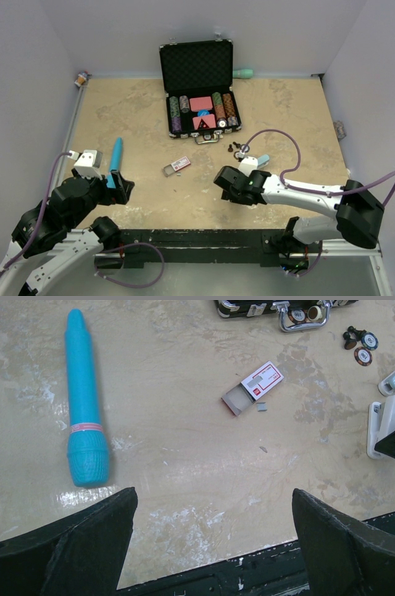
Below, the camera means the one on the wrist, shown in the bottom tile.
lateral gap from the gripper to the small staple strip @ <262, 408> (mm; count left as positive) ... -62
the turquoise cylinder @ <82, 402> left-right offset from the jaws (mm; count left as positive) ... +165
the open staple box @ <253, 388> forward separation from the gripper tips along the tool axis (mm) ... 258
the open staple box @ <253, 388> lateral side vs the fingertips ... right
